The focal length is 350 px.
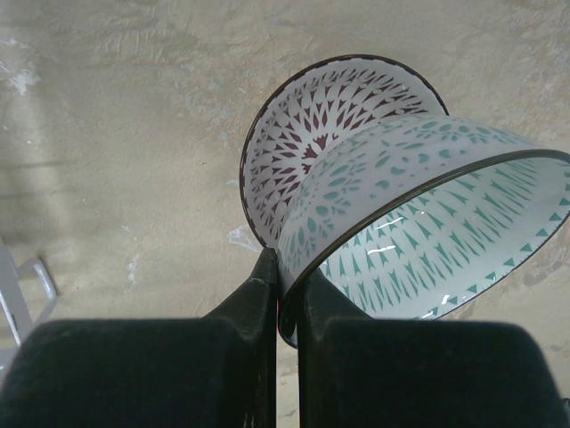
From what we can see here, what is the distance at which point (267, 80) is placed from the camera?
0.206m

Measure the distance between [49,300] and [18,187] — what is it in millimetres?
76

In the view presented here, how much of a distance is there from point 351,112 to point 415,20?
73 mm

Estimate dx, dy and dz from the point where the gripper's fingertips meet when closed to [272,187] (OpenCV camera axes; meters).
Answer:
(-0.009, -0.033, 0.048)

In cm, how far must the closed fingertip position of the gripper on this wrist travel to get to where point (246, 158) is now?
4.8

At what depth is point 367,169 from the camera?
9.9 centimetres

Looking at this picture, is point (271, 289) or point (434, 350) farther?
point (271, 289)

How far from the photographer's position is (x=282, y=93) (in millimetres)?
155

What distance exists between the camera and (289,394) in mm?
299

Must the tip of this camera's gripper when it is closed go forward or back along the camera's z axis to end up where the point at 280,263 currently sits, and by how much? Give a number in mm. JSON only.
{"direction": "back", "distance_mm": 33}

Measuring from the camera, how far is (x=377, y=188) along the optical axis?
92 millimetres

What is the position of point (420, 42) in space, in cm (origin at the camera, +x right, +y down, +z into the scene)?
(8.1, -11.0, 21.6)

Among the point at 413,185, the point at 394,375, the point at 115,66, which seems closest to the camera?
the point at 394,375

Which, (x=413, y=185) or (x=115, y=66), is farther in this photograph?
(x=115, y=66)

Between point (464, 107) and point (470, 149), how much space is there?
174mm

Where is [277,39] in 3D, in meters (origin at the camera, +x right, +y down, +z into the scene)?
(-0.008, -0.102, 0.199)

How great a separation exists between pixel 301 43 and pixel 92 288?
0.666ft

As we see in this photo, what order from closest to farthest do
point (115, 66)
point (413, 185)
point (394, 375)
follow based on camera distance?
point (394, 375) → point (413, 185) → point (115, 66)

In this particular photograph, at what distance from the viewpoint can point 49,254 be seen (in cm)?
21.4

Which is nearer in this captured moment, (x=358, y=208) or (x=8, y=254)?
(x=358, y=208)

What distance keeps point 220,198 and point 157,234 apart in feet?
0.155

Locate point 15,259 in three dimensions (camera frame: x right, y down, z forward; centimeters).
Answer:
(-16.9, 2.5, 21.1)

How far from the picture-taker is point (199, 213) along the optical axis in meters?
0.226

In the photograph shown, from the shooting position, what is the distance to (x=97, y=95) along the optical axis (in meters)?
0.190

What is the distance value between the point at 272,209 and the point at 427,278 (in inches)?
3.42

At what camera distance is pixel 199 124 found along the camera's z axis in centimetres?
20.6

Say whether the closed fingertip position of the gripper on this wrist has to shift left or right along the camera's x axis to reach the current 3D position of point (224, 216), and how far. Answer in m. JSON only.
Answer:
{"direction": "left", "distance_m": 0.042}
